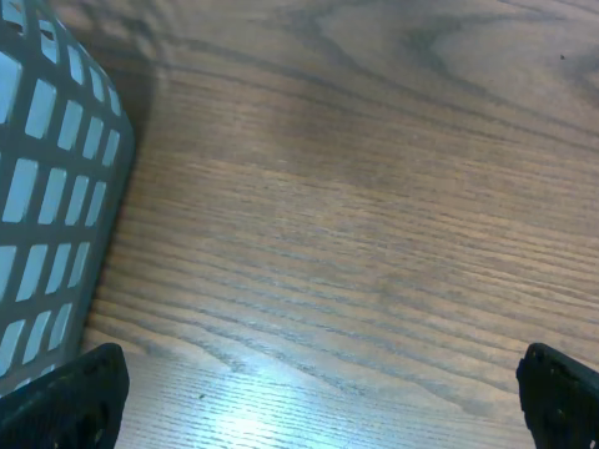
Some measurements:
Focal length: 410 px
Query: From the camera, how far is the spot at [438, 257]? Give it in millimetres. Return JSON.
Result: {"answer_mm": 274}
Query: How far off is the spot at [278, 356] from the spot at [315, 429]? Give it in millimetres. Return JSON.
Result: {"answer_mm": 55}
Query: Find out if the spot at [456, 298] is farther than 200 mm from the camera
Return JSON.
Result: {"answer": true}
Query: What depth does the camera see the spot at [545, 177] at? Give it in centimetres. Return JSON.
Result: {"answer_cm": 27.3}
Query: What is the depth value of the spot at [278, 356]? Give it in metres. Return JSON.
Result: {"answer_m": 0.276}
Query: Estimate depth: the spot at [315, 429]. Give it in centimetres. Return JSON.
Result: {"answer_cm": 27.2}
